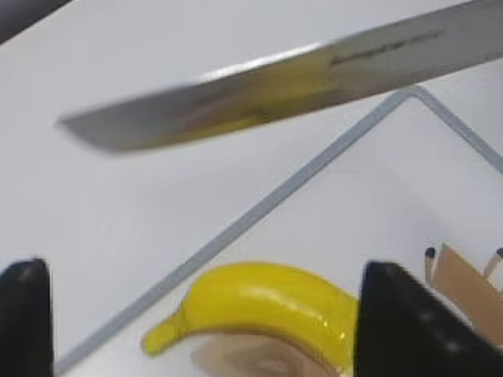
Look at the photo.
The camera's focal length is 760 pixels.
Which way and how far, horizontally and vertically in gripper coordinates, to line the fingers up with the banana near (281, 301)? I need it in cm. right: 3.9, down: 13.7
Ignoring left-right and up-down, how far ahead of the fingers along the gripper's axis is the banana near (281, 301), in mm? 209
